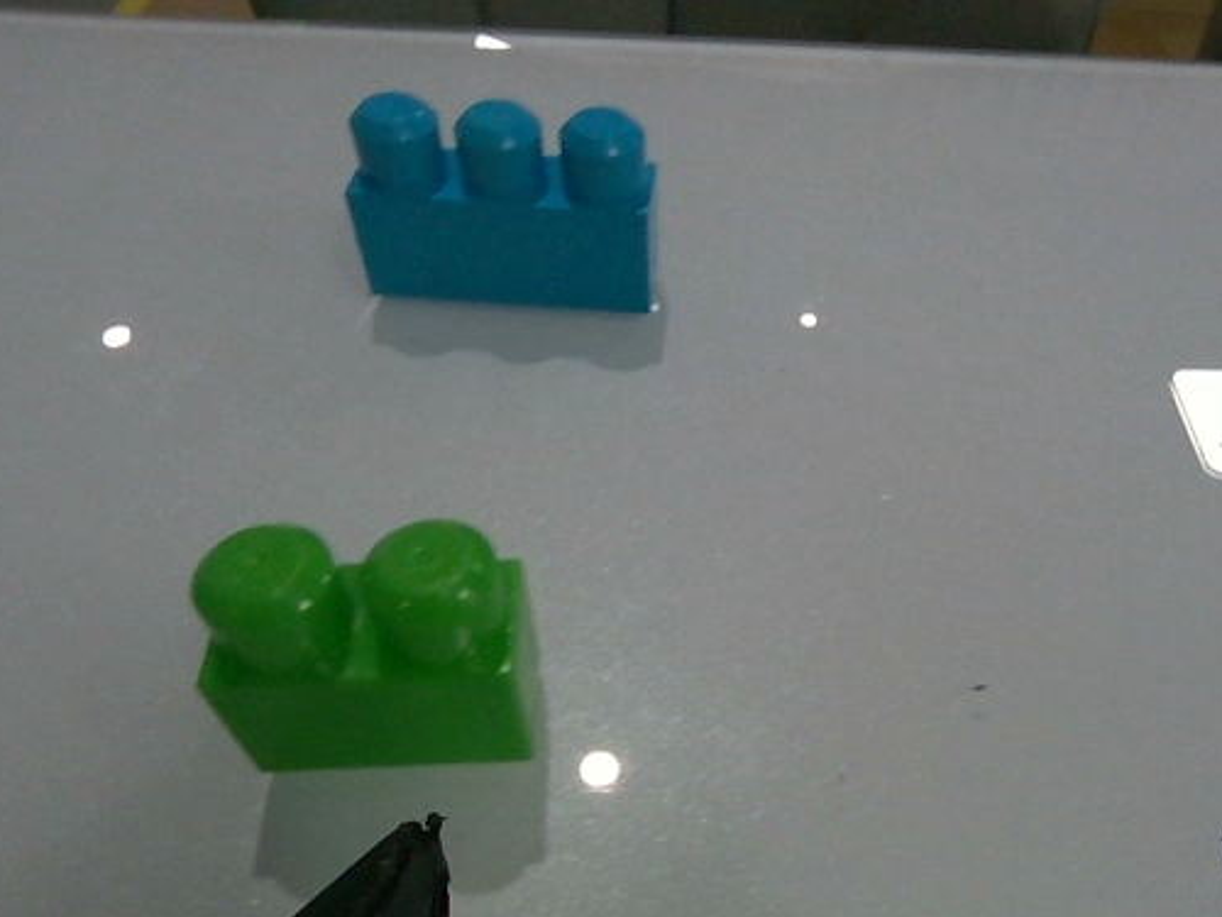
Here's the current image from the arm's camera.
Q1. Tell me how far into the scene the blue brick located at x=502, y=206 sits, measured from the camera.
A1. 30.6 cm

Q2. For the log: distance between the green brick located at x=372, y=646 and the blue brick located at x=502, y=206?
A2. 17.1 cm

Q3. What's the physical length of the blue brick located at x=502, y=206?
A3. 9.4 cm

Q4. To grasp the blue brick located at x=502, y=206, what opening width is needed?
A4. 6.4 cm

